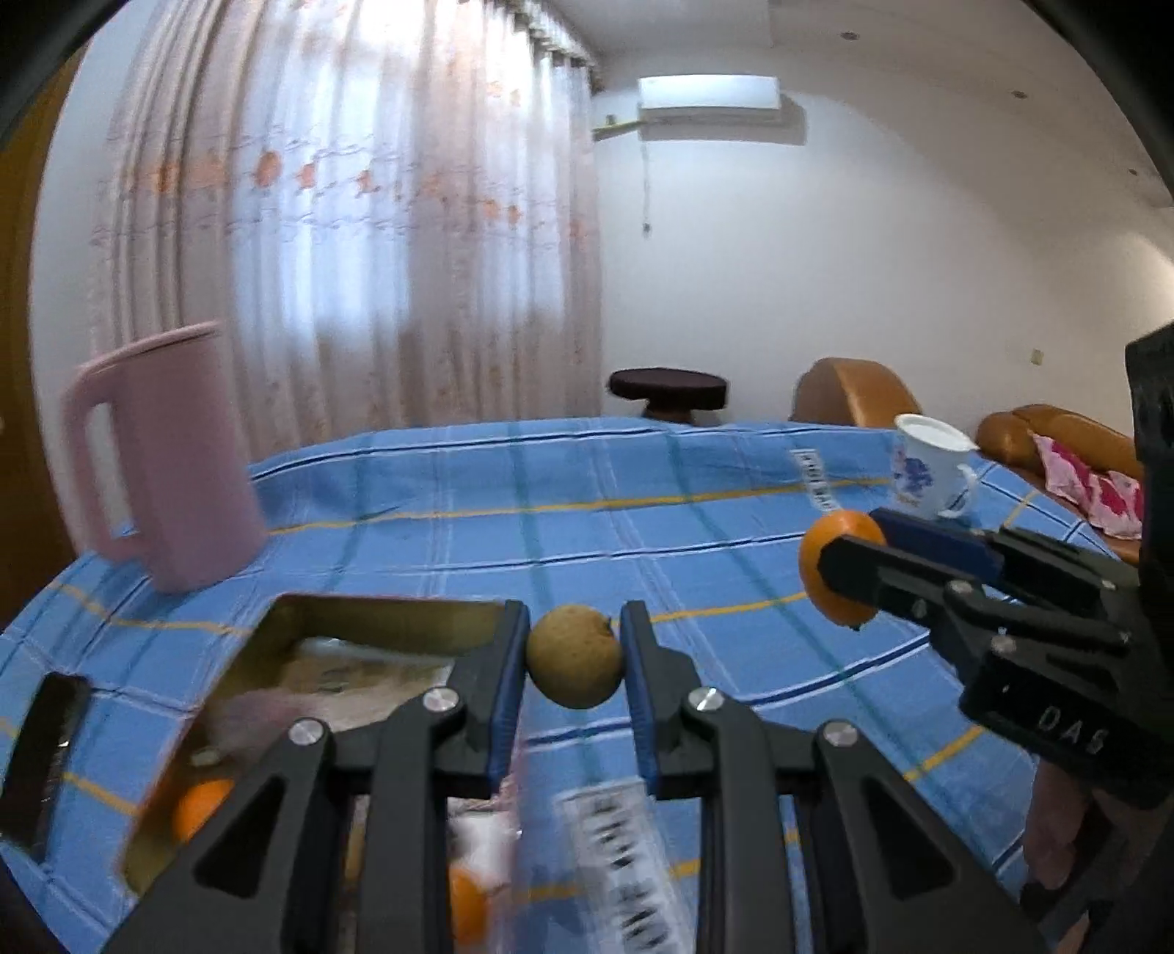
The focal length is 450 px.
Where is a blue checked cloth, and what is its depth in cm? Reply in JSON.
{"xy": [690, 521], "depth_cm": 39.1}
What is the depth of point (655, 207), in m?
2.151
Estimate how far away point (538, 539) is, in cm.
36.7
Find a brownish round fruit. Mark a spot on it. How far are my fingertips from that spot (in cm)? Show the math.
Where the fingertips would meet: pixel (573, 618), depth ≈ 13.1 cm
Brownish round fruit: pixel (572, 650), depth ≈ 10.3 cm
Forward = object depth − fingertip depth = 10.3 − 13.1 = -2.8 cm
Right of the fingertips ≈ 0.0 cm
Down from the fingertips ≈ 0.1 cm
Distance = √(forward² + right² + down²) = √((-2.8)² + 0.0² + 0.1²) = 2.8 cm
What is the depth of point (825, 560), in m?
0.125
